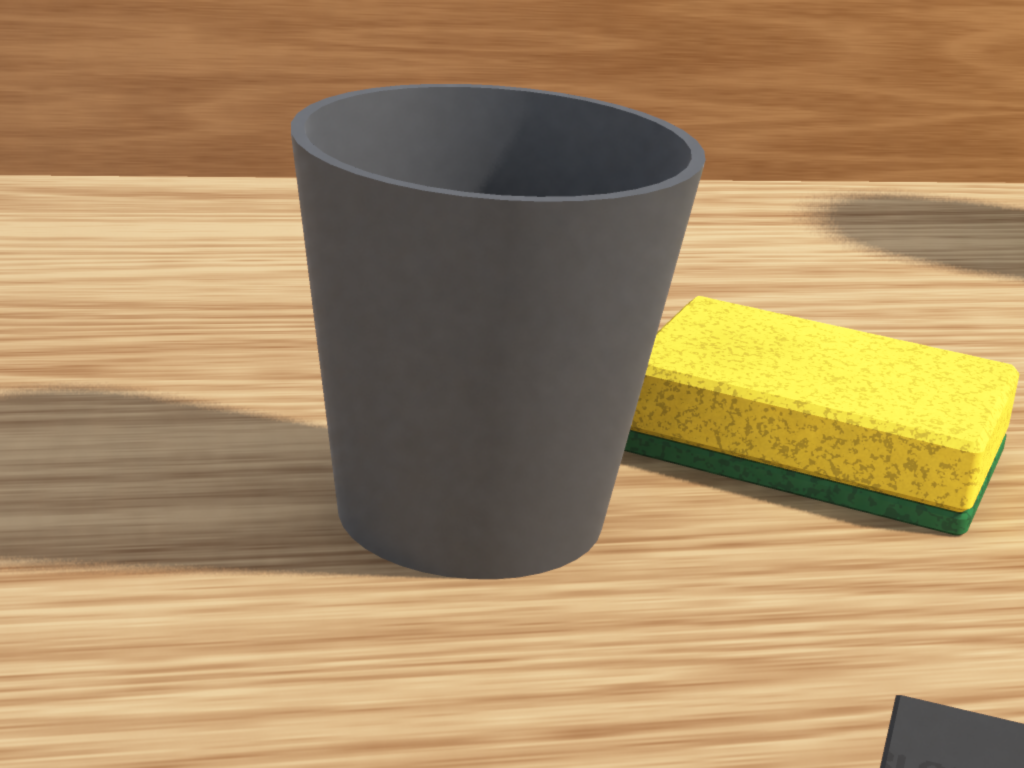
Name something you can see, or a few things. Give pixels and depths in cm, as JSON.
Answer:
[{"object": "cup", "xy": [485, 311], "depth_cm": 35.7}]

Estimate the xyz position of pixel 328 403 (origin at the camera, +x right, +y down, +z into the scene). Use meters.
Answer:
(-0.042, 0.004, 0.397)

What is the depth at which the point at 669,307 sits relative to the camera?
562 mm

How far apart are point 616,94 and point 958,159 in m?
0.213

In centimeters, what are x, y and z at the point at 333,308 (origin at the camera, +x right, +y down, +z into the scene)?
(-3.8, -1.6, 37.7)

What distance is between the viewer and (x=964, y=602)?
40.1 centimetres

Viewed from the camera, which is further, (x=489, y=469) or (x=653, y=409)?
(x=653, y=409)

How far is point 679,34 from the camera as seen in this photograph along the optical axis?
945 mm

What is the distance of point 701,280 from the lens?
1.927 feet

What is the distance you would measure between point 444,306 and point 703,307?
15.0 centimetres

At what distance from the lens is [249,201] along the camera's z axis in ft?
2.058

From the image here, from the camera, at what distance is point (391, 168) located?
42.1cm

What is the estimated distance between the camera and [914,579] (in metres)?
0.409

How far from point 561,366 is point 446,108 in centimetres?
8.8

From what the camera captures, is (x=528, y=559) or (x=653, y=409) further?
(x=653, y=409)

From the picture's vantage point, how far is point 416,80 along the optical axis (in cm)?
92.4

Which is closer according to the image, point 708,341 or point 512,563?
point 512,563
